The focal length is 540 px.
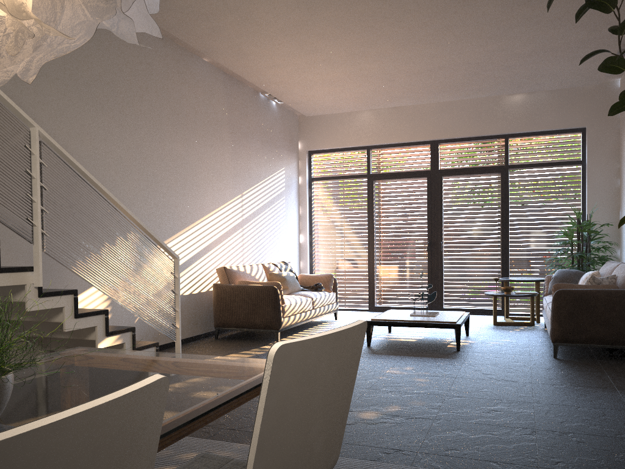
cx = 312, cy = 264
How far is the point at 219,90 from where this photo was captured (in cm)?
725

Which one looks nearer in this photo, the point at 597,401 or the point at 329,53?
the point at 597,401

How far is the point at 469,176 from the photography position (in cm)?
895

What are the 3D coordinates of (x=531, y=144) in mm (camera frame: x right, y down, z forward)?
(3486, -1903, 8587)

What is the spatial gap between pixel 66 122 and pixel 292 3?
7.68 feet

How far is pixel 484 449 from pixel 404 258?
6555 mm

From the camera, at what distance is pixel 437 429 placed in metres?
3.30

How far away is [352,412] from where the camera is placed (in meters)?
3.65

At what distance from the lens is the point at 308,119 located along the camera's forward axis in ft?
32.0

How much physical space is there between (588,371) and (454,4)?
3605mm

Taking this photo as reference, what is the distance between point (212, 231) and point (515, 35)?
426 cm

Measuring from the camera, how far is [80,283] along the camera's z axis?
4959 millimetres

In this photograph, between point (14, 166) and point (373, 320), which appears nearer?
point (14, 166)

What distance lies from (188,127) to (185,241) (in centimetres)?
138

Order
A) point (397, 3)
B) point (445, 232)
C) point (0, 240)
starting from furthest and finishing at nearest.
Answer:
point (445, 232), point (397, 3), point (0, 240)

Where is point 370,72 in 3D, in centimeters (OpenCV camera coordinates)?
(76, -252, 712)

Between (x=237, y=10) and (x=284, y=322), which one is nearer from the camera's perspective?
(x=237, y=10)

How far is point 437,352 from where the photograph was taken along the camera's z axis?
18.8ft

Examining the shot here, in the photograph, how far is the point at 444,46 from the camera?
20.4ft

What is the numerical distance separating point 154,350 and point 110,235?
1.10 metres

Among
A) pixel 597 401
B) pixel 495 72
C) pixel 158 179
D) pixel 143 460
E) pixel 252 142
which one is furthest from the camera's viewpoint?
pixel 252 142

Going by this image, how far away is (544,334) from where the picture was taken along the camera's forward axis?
6763 mm

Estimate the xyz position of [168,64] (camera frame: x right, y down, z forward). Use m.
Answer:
(-1.65, -2.29, 6.20)
